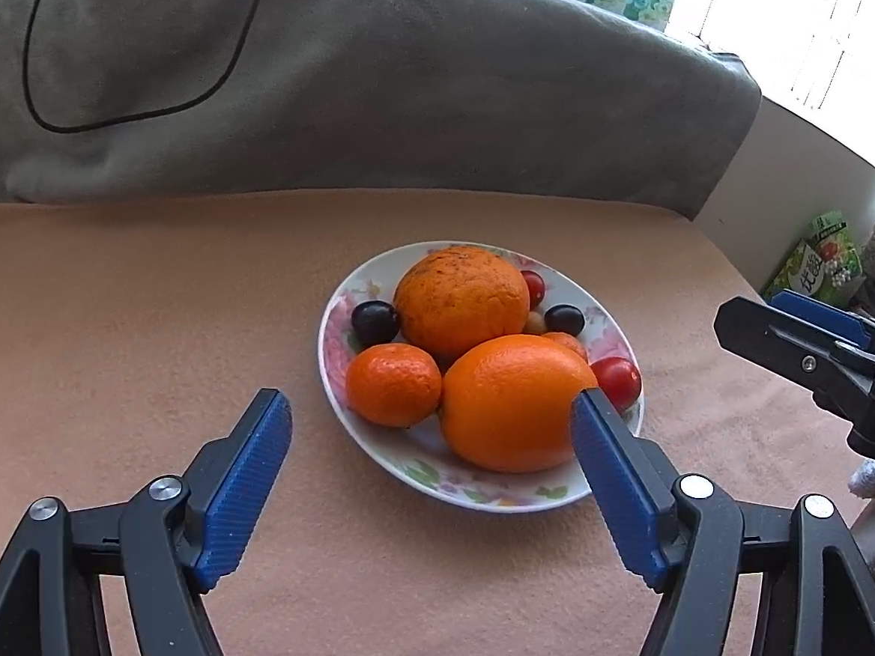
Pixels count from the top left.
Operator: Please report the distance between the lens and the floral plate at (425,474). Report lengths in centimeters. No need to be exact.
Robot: About 18 centimeters.
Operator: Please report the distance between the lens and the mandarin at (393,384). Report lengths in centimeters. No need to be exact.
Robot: About 18 centimeters.
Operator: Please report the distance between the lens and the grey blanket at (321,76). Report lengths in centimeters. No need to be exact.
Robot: About 27 centimeters.
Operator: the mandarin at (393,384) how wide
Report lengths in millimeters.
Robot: About 42 millimeters.
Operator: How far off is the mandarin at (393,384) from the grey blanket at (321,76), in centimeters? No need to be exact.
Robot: About 20 centimeters.
